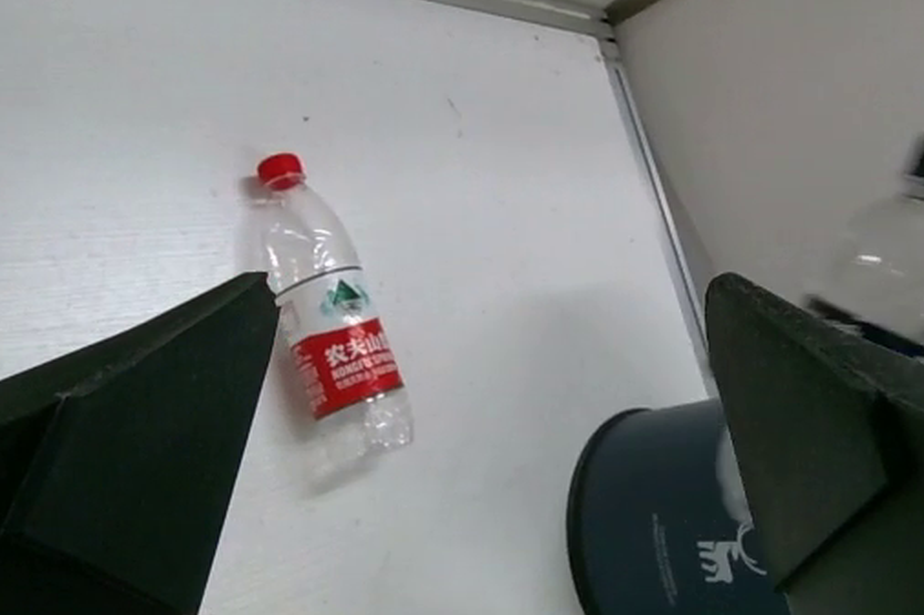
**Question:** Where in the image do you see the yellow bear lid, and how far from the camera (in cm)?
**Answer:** The camera can't see the yellow bear lid from here.

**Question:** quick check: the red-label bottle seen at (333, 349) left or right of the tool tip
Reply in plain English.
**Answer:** Relative to the gripper, the red-label bottle seen at (333, 349) is on the left.

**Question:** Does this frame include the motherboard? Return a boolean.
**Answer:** false

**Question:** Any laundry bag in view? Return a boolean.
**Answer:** false

